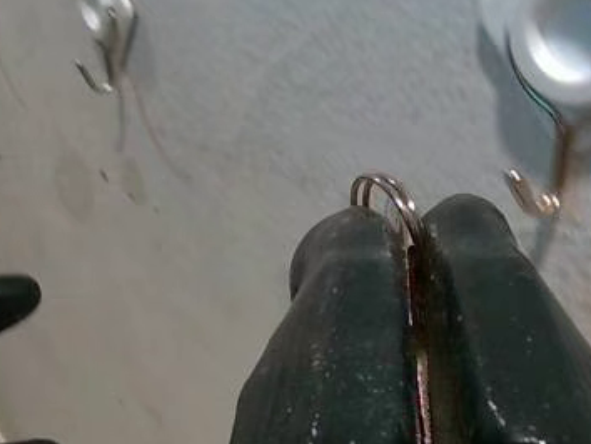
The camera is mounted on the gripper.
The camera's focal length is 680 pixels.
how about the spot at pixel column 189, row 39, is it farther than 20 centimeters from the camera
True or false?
true
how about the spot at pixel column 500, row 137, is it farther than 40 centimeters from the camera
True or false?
false
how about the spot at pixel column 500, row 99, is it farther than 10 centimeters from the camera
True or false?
true
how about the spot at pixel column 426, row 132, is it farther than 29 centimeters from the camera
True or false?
false
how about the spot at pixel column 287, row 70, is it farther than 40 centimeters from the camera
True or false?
false
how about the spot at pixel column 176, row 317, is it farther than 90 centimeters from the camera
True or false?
false
